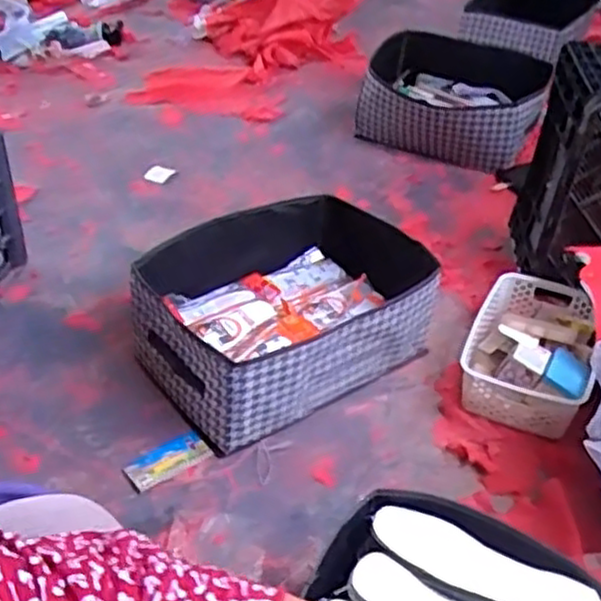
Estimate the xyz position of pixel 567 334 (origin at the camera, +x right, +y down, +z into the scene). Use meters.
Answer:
(0.439, 0.056, 1.252)

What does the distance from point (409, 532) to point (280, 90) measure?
1.627 m

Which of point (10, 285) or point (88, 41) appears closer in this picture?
point (10, 285)

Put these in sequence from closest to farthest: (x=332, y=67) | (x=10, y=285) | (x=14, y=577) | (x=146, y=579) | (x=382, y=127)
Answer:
(x=14, y=577)
(x=146, y=579)
(x=10, y=285)
(x=382, y=127)
(x=332, y=67)

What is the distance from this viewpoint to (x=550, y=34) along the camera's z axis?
88.25 inches

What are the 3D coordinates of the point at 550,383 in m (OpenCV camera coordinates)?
(0.379, 0.126, 1.153)

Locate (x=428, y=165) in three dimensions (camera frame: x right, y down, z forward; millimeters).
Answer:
(313, -331, 1861)

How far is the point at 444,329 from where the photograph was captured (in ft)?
4.459

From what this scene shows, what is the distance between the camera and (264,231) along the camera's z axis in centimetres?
134.3

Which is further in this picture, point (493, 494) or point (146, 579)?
point (493, 494)

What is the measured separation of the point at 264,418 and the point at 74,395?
1.174 feet

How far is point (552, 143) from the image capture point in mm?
1348

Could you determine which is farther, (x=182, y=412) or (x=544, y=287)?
(x=544, y=287)

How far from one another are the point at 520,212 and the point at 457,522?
2.742 feet

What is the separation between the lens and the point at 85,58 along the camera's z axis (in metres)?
2.542

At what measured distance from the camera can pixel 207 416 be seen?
1094 millimetres

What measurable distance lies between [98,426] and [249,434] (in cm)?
25.3

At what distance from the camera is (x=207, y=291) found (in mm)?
1295

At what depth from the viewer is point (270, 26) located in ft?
7.807

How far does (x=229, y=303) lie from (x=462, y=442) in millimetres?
455

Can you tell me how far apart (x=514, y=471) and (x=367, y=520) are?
37.7cm

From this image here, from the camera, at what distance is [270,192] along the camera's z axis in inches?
69.71

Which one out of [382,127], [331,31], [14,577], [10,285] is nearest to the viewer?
[14,577]
